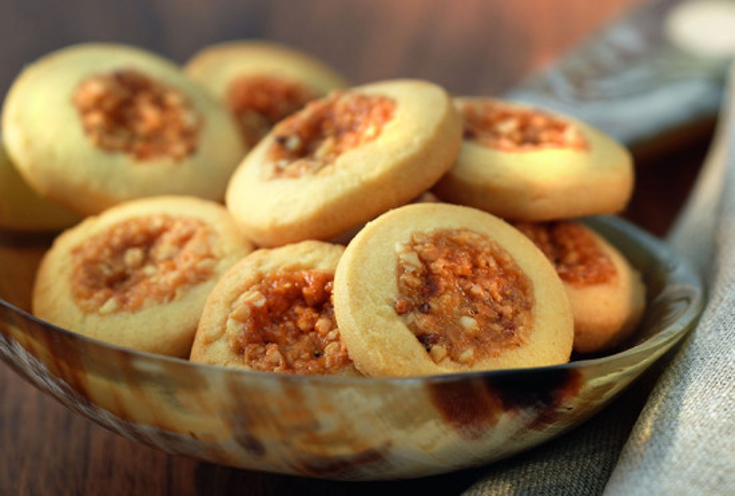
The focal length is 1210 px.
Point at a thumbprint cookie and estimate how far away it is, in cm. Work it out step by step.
Location: (449, 294)
Edges: (334, 281), (569, 310)
Span in pixels = √((569 - 334)² + (310 - 281)²) = 237 px
True span ≈ 5.3 cm
Depth = focal length × true span / span in pixels = 1210 × 5.3 / 237 = 27.1 cm
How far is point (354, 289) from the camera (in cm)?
26.2
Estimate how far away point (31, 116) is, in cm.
34.6
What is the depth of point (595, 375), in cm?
25.8
